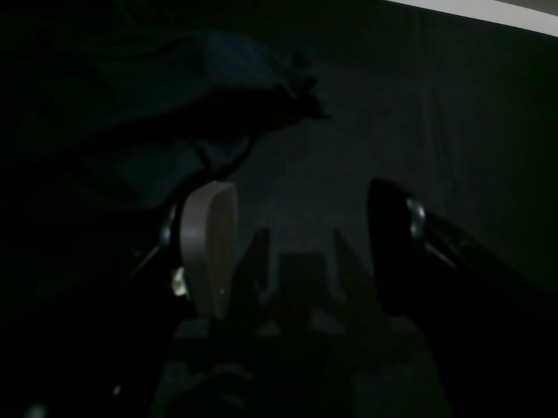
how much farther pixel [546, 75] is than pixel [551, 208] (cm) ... 8.7
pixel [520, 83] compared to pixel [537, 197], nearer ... pixel [537, 197]
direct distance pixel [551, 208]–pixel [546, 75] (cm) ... 19.9
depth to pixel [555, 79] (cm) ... 36.7
